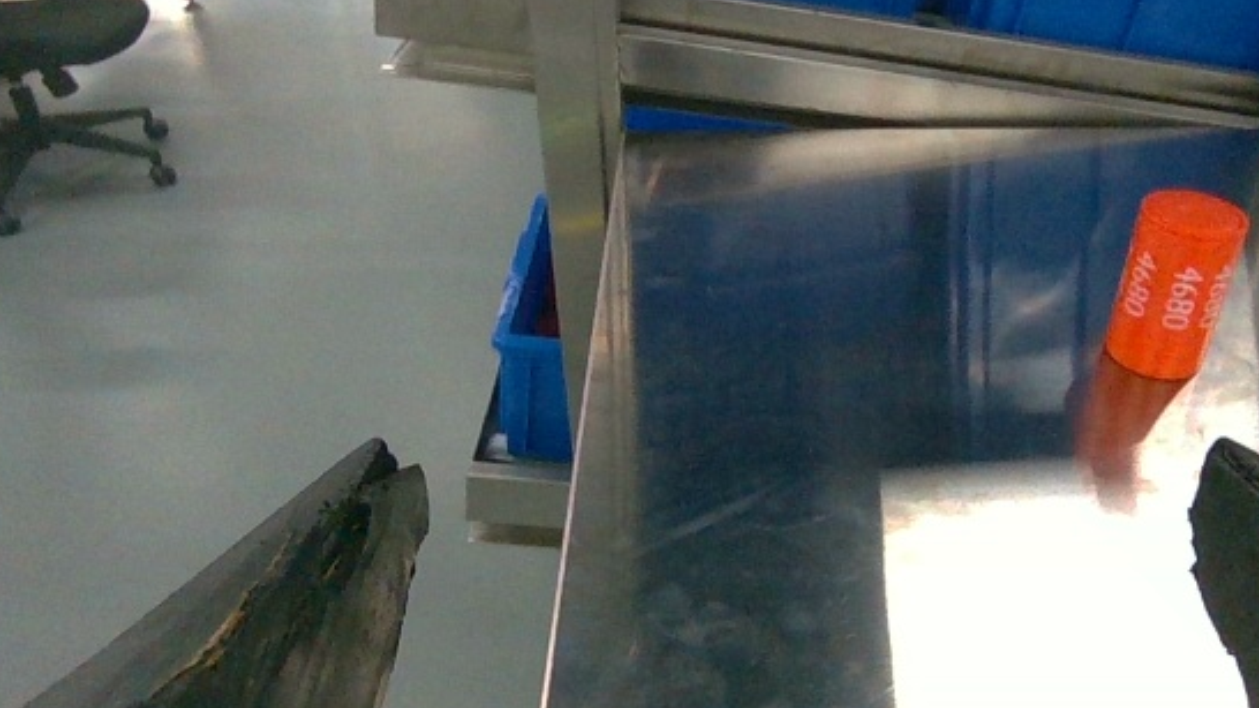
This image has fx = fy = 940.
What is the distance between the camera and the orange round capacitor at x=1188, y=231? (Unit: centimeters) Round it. Relative to the camera, the orange round capacitor at x=1188, y=231 sits at a depth of 42 centimeters.
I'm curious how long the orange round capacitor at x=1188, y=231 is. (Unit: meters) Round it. Measured end to end, the orange round capacitor at x=1188, y=231 is approximately 0.09 meters.
